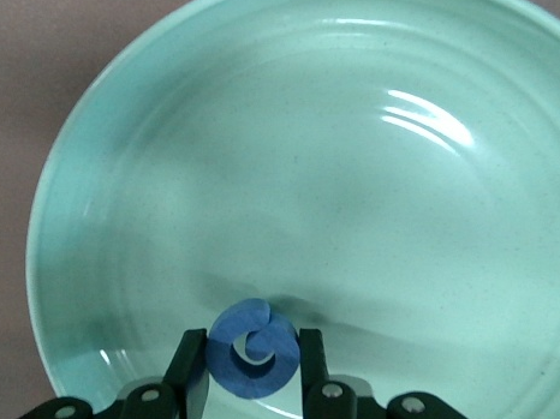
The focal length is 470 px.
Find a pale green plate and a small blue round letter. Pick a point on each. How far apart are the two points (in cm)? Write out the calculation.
Pale green plate: at (351, 220), depth: about 15.5 cm
Small blue round letter: at (252, 349), depth: about 14.9 cm
Gap across the image: about 5.2 cm
Depth gap = 15.5 - 14.9 = 0.6 cm
Distance = sqrt(gap across the image^2 + depth gap^2) = sqrt(5.2^2 + 0.6^2) = 5.2 cm
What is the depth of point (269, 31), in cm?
13.7
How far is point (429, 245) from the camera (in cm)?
15.4
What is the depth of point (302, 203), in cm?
15.5
